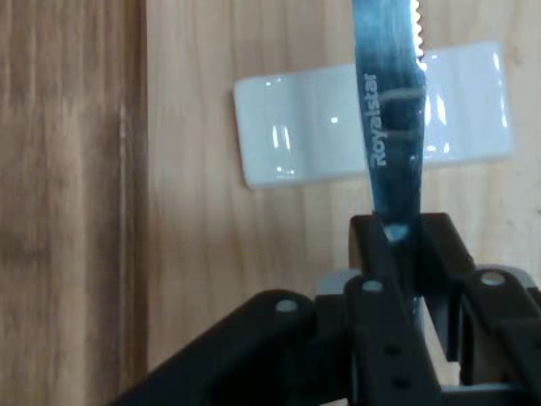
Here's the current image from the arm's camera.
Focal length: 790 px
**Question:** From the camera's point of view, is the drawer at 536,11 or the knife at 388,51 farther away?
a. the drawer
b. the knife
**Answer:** a

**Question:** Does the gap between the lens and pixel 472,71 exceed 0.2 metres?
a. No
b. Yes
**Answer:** b

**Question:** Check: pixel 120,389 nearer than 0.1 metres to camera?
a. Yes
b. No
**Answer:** b

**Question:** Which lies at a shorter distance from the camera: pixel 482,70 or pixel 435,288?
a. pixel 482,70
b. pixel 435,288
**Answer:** b

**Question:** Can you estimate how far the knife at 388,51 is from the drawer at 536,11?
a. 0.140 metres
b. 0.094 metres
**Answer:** a

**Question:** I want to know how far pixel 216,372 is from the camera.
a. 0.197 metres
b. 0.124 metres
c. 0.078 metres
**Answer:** b

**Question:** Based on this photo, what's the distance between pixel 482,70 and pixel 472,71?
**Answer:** 0.004 metres

